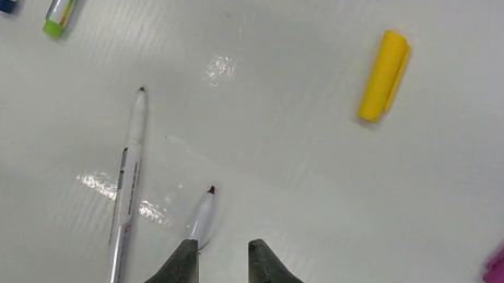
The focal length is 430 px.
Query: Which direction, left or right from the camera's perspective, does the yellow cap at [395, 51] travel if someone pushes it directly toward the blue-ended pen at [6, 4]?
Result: left
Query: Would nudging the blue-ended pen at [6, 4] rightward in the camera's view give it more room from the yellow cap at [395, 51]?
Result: no
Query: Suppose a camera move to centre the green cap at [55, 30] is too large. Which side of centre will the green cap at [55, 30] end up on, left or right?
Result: right
